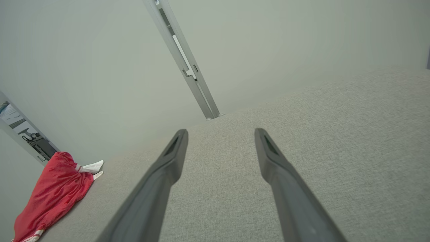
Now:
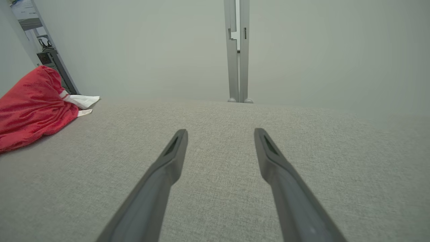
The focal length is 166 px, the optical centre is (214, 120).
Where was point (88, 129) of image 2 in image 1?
[108, 183]
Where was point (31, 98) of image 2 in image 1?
[58, 178]
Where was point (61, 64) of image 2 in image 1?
[55, 149]
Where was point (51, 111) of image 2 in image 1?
[75, 182]
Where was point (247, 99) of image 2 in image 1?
[220, 114]
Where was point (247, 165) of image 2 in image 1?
[219, 155]
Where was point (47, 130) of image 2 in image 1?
[77, 196]
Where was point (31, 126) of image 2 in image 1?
[64, 199]
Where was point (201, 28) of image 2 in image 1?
[162, 77]
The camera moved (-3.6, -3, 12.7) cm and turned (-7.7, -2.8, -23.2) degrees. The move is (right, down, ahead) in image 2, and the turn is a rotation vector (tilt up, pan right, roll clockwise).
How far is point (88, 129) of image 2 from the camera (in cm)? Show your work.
In image 1: (108, 183)
Lens distortion: small
With the camera's turn undone = (108, 183) rotated by (7.7, 2.8, 23.2) degrees = (110, 116)
Parallax in x = 110 - 88 = 22 px
Pixels from centre = 110 - 214 = -104 px
Depth = (focal length × move right - pixels from centre × move ahead) / parallax = (166 × (-3.6) - (-104) × 12.7) / 22 = (-597.6 - (-1320.8)) / 22 = 723.2 / 22 = 32.9 cm
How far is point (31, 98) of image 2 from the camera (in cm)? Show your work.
In image 1: (58, 178)
Lens distortion: too large to triangulate
Depth ≈ 31.1 cm
